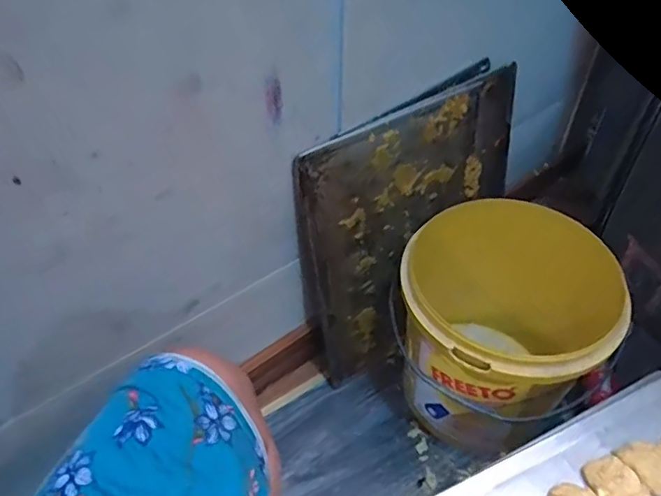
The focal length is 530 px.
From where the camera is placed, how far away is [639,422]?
1.653ft

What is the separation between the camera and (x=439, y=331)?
2.108 ft

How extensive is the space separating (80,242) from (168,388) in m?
0.19

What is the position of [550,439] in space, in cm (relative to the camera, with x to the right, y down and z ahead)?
(20.7, 18.0, 49.4)

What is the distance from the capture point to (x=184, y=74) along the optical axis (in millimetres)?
468

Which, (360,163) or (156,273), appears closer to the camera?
(156,273)

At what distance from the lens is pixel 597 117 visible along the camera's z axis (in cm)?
115.6

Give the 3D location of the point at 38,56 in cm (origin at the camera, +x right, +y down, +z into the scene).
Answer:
(-17.8, -11.7, 32.0)

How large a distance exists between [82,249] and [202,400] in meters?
0.22

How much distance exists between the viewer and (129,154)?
49.8cm

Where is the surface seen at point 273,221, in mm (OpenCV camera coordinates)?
(-73, -34, 671)

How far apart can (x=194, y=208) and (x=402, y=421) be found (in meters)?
0.50

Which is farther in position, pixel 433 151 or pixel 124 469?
pixel 433 151

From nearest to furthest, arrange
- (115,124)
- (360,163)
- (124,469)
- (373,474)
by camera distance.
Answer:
(124,469) → (115,124) → (360,163) → (373,474)

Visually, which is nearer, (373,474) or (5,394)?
(5,394)

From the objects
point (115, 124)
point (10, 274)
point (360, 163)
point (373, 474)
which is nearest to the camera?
point (115, 124)

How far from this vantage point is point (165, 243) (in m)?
0.60

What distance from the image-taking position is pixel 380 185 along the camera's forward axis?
72.5cm

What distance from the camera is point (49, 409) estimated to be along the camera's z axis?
61.3 centimetres

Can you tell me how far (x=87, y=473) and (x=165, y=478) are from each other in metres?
0.06

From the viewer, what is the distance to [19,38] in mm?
291

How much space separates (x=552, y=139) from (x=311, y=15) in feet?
2.50

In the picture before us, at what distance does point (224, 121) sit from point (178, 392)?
0.895 ft
